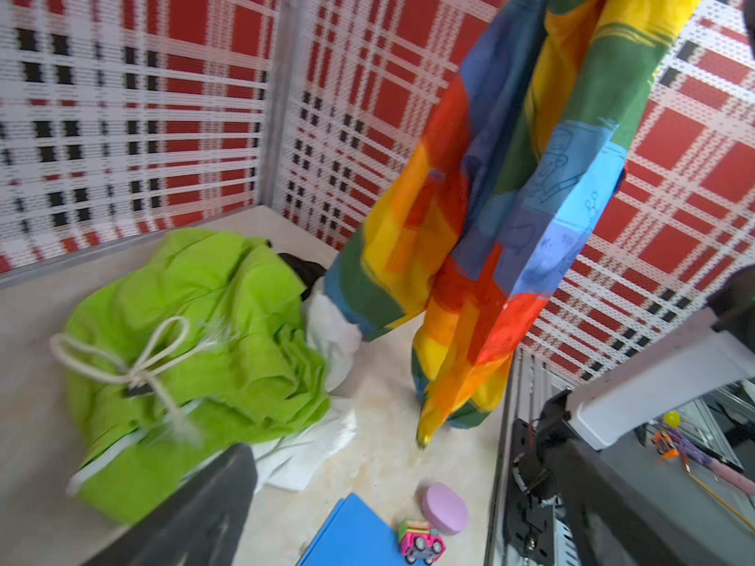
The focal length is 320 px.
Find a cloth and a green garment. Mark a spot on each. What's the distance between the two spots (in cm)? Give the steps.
Cloth: pixel (466, 244), depth ≈ 29.6 cm
Green garment: pixel (215, 278), depth ≈ 38.6 cm
Offset in the image plane ≈ 29.0 cm
Depth offset = 38.6 - 29.6 = 9.0 cm
Distance = sqrt(offset in the image plane^2 + depth offset^2) = sqrt(29.0^2 + 9.0^2) = 30.4 cm
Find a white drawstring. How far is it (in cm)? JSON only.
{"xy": [133, 376], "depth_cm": 29.5}
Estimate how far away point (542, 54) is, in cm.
21.2
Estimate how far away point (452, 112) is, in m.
0.253
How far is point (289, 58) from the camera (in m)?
0.683
